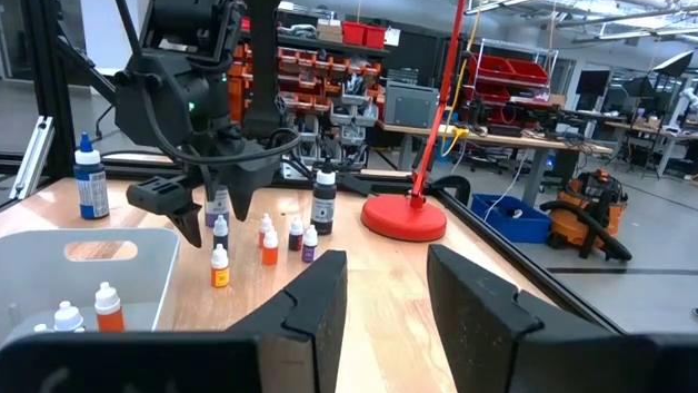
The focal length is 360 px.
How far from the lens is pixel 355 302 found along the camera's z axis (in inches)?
15.57

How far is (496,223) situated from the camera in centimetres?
274.2

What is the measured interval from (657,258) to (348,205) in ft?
10.857

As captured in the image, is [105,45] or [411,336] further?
[105,45]

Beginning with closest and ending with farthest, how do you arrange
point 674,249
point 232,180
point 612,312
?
point 232,180, point 612,312, point 674,249

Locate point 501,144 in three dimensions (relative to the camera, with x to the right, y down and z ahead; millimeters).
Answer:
(1095, -374, 2555)

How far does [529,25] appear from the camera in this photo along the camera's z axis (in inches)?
196.42

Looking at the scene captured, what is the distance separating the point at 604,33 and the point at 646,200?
2364mm

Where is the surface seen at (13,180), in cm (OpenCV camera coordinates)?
(-55.7, -2.6, 59.6)

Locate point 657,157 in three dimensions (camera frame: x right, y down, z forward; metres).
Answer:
(4.464, -0.563, 5.093)

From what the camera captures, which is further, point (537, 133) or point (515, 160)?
point (515, 160)

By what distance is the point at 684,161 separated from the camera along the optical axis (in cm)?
514.6

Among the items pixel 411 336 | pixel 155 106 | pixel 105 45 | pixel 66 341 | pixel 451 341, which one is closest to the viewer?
pixel 66 341

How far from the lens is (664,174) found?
17.507 feet

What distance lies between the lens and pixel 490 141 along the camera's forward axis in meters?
2.524

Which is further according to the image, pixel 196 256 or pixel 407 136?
pixel 407 136

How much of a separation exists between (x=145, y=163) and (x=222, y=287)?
45.5cm

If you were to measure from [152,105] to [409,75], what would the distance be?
5041 millimetres

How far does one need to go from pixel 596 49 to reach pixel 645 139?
1423 millimetres

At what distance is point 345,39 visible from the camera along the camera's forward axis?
2437mm

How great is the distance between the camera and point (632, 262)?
8.855 feet

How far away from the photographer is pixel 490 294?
0.233 ft

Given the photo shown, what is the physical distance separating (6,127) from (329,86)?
3.030 m
